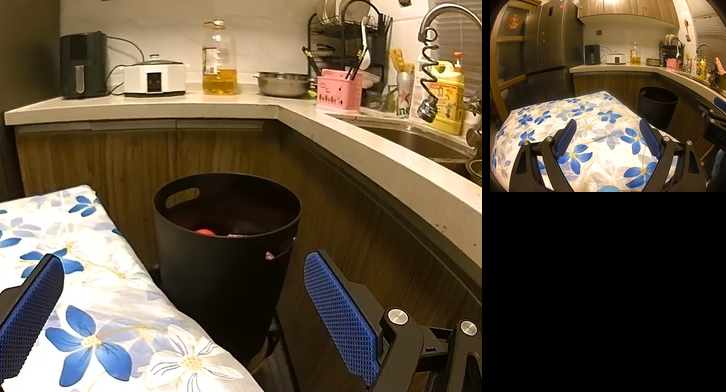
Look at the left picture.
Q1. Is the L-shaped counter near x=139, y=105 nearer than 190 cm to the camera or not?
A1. Yes.

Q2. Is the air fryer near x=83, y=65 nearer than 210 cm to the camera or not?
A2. Yes.

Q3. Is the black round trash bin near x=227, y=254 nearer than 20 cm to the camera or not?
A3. No.

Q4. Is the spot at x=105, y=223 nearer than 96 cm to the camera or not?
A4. Yes.

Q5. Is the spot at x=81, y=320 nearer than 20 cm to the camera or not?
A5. No.

